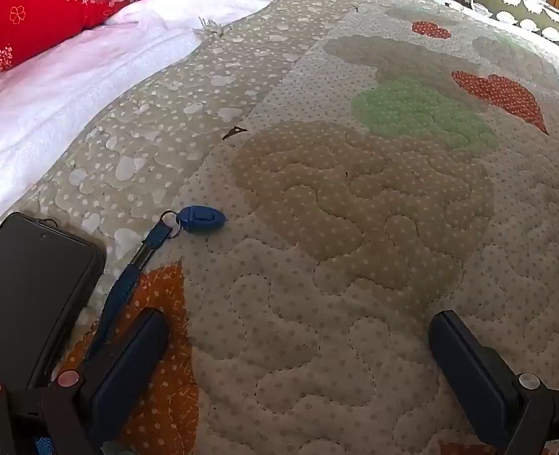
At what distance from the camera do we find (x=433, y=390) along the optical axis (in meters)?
0.084

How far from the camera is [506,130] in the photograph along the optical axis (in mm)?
169

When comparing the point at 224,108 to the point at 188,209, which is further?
the point at 224,108

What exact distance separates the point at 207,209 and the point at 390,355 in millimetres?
88

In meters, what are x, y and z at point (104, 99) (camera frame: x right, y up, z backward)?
(-0.132, 0.095, -0.197)

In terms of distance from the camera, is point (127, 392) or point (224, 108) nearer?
point (127, 392)

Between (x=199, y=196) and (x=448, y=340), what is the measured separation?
0.114m

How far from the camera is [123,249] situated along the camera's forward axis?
12.3cm

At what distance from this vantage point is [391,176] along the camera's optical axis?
0.141 m

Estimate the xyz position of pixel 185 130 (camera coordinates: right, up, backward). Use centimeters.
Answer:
(-5.3, 5.5, -16.8)

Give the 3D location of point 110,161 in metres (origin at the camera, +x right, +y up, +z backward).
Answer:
(-0.095, 0.036, -0.156)

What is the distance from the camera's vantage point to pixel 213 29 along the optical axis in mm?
267

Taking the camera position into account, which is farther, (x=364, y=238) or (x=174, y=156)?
(x=174, y=156)

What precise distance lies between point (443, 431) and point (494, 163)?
14.3 centimetres

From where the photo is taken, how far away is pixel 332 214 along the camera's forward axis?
12.9 centimetres

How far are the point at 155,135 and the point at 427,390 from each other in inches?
7.02

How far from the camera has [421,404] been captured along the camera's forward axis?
81 mm

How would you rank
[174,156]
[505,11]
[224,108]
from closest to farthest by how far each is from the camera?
[174,156] < [224,108] < [505,11]

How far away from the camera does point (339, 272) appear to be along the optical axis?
0.370 feet

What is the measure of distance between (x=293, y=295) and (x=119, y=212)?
0.090 meters

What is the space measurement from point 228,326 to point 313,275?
35 millimetres

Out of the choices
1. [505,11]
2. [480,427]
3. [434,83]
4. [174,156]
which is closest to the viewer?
[480,427]

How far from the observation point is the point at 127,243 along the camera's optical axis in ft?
0.409
